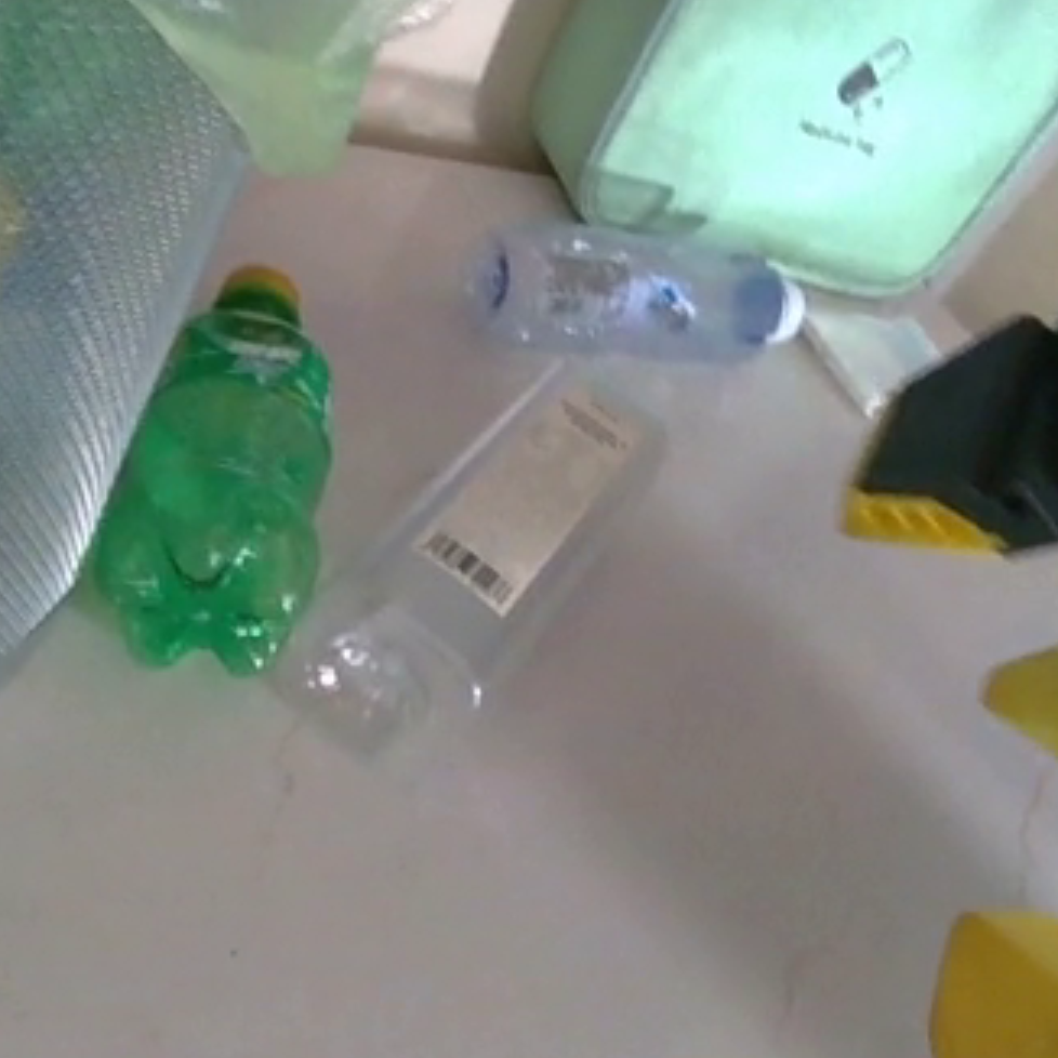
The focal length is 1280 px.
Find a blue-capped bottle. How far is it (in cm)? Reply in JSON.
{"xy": [627, 293], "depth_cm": 55.1}
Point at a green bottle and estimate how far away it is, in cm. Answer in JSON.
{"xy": [219, 485], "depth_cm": 35.3}
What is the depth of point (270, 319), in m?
0.420
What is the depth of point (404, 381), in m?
0.515
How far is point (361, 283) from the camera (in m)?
0.553
